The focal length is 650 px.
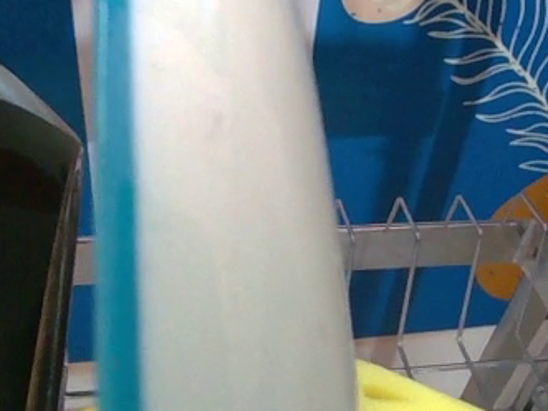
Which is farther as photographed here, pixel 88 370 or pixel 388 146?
pixel 88 370

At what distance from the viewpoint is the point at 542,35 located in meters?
0.366

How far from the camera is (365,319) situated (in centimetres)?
52.5

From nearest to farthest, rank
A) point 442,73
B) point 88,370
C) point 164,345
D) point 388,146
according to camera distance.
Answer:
point 164,345
point 442,73
point 388,146
point 88,370

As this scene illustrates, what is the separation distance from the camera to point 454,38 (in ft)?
1.175

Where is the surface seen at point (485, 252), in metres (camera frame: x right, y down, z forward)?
(0.108, 0.024, 0.333)

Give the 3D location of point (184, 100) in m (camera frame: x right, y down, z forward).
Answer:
(-0.007, -0.008, 0.051)

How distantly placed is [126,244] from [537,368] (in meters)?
0.356

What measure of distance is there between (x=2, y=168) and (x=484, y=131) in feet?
1.154

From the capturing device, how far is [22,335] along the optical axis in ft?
0.325

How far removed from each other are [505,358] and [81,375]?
0.309 metres

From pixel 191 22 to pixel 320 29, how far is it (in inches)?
11.82

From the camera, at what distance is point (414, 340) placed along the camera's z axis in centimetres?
55.7

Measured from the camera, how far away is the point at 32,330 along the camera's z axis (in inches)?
3.97

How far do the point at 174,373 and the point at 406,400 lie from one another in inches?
1.61

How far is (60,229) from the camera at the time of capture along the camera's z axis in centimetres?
11.5

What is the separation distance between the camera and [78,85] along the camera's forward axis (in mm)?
340

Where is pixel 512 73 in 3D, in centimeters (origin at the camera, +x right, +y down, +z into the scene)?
(14.2, -7.9, 38.2)

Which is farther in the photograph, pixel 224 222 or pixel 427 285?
pixel 427 285

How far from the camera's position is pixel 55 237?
0.113m

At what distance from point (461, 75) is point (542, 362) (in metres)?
0.164

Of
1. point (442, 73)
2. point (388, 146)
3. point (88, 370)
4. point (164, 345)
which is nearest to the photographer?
point (164, 345)

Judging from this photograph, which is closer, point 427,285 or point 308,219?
point 308,219
